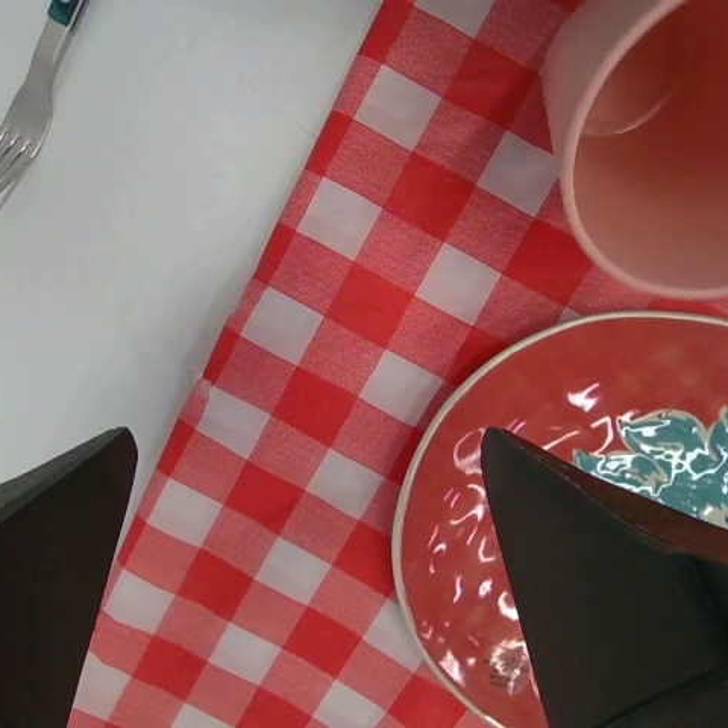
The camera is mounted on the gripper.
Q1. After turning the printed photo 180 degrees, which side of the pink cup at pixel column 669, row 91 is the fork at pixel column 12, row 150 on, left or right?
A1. Right

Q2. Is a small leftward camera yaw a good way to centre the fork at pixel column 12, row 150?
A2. Yes

